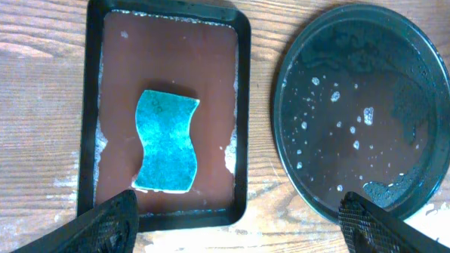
Operator: Robot, how far forward along the tool axis is the sponge from your fingertips? Use a full sentence.
Robot: Looking down the gripper's axis, the fingertips are behind the sponge by 6.8 inches.
Operator: Are my fingertips within 5 inches of the small brown tray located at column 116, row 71? (Y/N)
Robot: N
Operator: Do I correct left or right to get aligned with the sponge? Use a full sentence.
Robot: Horizontally, the sponge is offset from the gripper to the left.
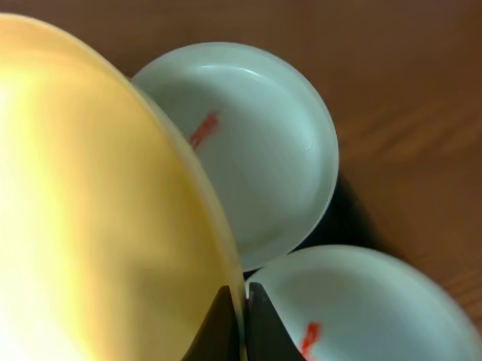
Operator: Robot, how far forward along the tool axis is the mint plates located at column 256, row 148 from your fingertips? Use a full sentence.
Robot: Looking down the gripper's axis, the fingertips are behind the mint plates located at column 256, row 148 by 8.3 inches.
Operator: Do I correct left or right to get aligned with the mint plates located at column 256, row 148? Use a full sentence.
Robot: Horizontally, the mint plates located at column 256, row 148 are offset from the gripper to the right.
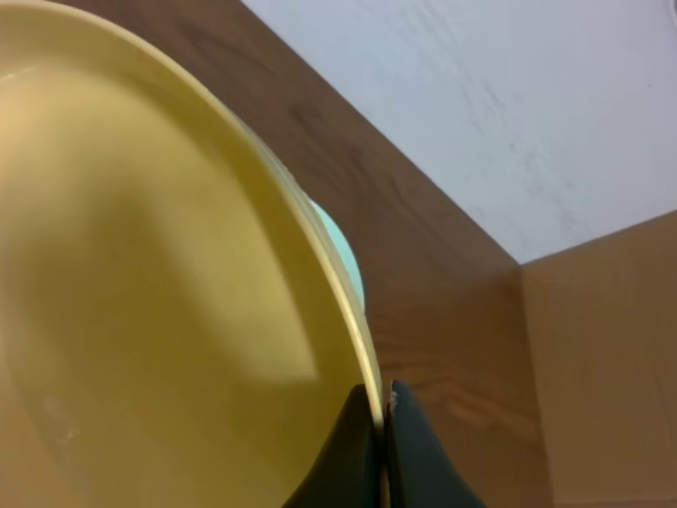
Operator: Robot, how far forward along the tool axis is the pale yellow plate located at column 134, row 284 from your fingertips? Use a full sentence.
Robot: Looking down the gripper's axis, the fingertips are behind the pale yellow plate located at column 134, row 284 by 1.1 inches.
Operator: Do I correct left or right to get aligned with the pale yellow plate located at column 134, row 284? Use a full sentence.
Robot: Horizontally, the pale yellow plate located at column 134, row 284 is offset from the gripper to the left.
